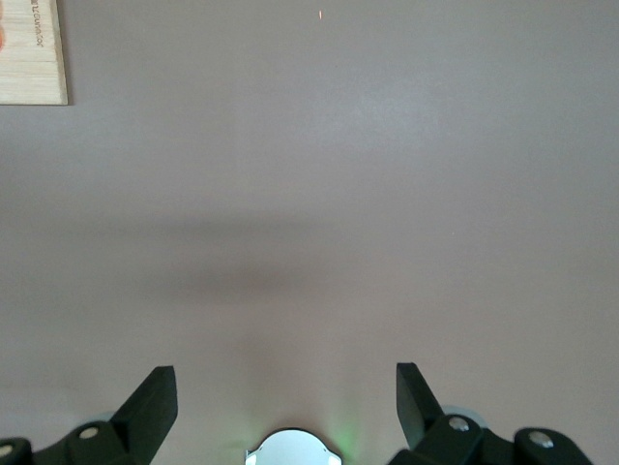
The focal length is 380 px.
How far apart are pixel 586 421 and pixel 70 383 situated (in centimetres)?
99.1

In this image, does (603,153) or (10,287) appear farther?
(10,287)

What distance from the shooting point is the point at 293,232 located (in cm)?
64.5

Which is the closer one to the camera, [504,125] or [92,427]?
[92,427]

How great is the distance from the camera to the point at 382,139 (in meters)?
0.61

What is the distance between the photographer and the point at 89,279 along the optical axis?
0.67 meters

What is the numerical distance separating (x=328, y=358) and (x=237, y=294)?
206 millimetres

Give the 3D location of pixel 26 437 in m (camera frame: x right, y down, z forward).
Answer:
(-0.572, 0.408, 0.746)

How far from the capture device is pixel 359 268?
655 mm

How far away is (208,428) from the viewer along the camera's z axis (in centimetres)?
73.1

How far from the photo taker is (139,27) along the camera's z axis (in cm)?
58.5

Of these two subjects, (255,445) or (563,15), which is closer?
(563,15)

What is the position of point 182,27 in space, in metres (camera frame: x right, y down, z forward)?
(-0.203, -0.324, 0.583)

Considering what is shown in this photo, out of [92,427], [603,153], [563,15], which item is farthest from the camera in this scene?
[603,153]

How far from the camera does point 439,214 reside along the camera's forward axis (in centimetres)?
63.1

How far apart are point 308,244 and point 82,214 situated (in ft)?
1.30

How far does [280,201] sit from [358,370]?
0.34 meters

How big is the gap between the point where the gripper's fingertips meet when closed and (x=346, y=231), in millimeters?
487

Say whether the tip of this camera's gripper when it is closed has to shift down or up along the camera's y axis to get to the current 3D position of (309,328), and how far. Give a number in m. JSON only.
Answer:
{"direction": "down", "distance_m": 0.112}

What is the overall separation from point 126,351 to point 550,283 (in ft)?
2.56

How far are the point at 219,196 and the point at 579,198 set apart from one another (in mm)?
605

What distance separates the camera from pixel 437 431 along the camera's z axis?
105 millimetres

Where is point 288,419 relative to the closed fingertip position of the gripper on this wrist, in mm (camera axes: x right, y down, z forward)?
(-34, 300, 558)

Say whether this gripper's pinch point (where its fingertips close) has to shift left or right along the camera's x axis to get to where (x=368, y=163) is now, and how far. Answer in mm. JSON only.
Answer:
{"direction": "right", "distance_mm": 105}

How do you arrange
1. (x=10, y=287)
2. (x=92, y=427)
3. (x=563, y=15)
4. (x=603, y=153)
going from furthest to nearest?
1. (x=10, y=287)
2. (x=603, y=153)
3. (x=563, y=15)
4. (x=92, y=427)

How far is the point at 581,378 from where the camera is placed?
685 millimetres

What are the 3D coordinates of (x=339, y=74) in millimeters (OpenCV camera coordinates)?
(44, -253, 590)
